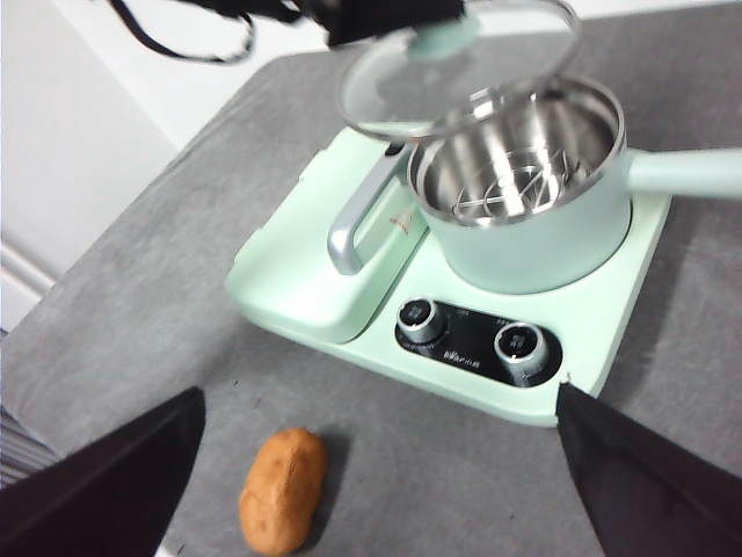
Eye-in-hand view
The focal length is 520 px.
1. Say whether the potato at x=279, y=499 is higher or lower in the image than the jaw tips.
lower
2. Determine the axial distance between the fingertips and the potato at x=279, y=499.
20.0 cm
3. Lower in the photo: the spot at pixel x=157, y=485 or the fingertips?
the spot at pixel x=157, y=485
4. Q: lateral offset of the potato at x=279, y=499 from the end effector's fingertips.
7.5 cm left
